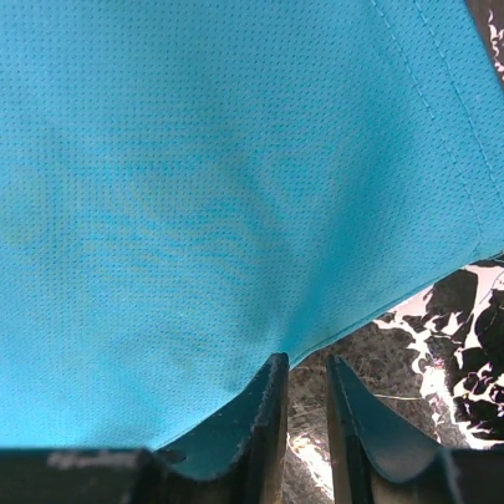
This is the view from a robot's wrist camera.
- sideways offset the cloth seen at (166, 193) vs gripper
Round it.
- Left 4 cm
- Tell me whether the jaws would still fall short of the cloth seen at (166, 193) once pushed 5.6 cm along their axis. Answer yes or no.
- No
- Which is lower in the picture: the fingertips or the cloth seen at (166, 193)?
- The fingertips
